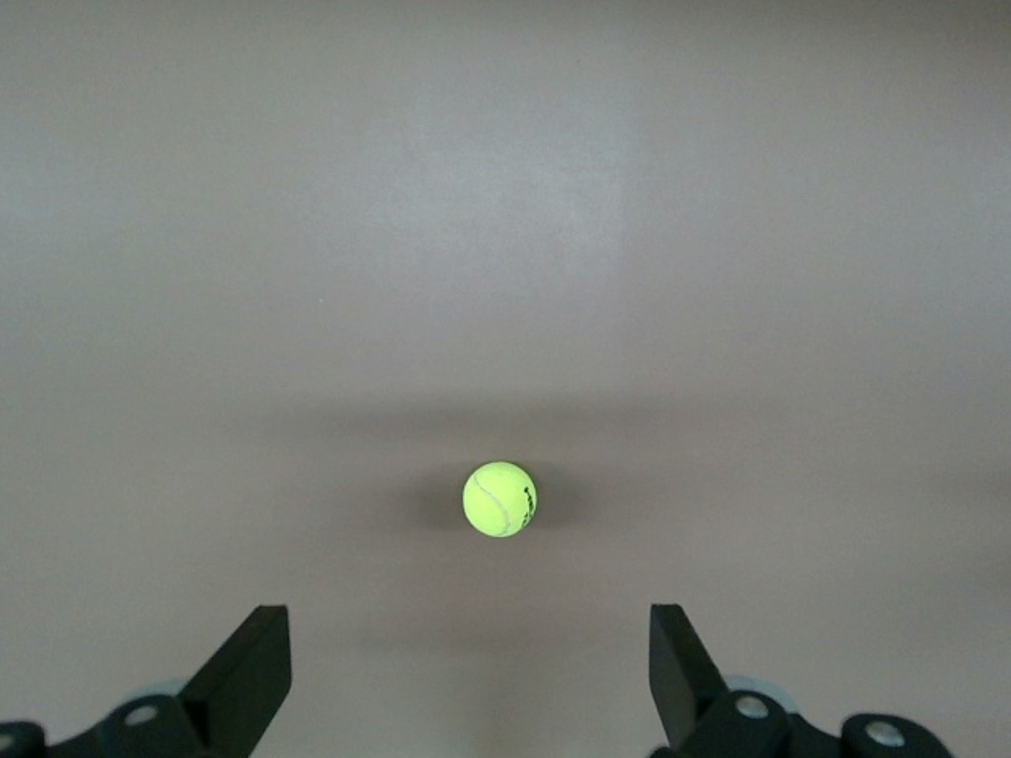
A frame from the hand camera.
the tennis ball width across (millimetres) = 63
camera depth of the tennis ball (millimetres) = 516
